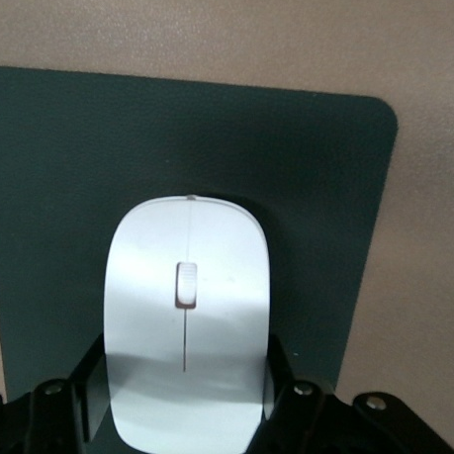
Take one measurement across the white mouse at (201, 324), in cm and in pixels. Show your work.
True size: about 6.0 cm
Edge pixels: (104, 324), (268, 324)
Size in pixels = 268 - 104 = 164 px
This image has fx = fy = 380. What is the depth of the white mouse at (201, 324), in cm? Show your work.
Depth = focal length * true size / size in pixels = 380 * 6.0 / 164 = 13.9 cm
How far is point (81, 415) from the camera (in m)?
0.115
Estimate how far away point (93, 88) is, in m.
0.144
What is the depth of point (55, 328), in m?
0.181
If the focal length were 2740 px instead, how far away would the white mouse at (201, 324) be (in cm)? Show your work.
Depth = focal length * true size / size in pixels = 2740 * 6.0 / 164 = 100.2 cm
